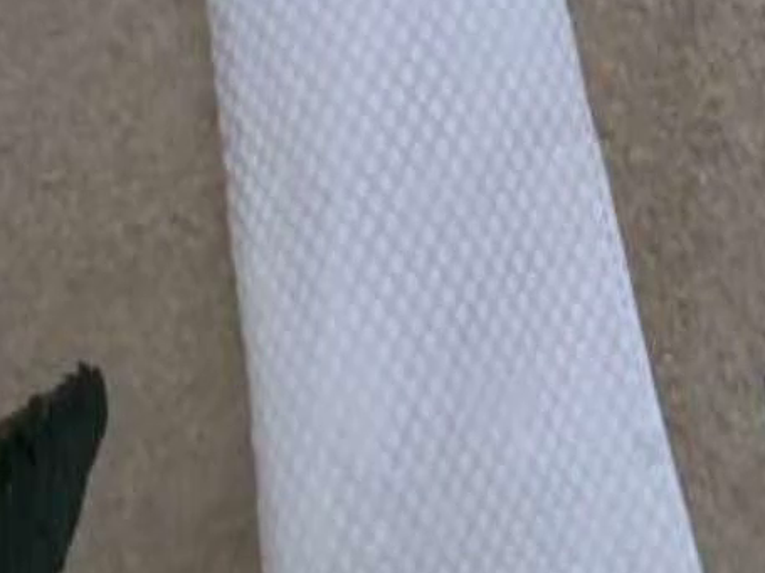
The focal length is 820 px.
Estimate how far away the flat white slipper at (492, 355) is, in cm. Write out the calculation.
Actual size ≈ 9.8 cm
Opposite edges: (249, 386), (642, 337)
Size in the image = √((642 - 249)² + (386 - 337)²) = 396 px
Distance from the camera = focal length · actual size / size in the image = 820 · 9.8 / 396 = 20.3 cm
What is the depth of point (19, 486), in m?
0.10
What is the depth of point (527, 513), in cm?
19.8
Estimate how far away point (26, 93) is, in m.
0.20
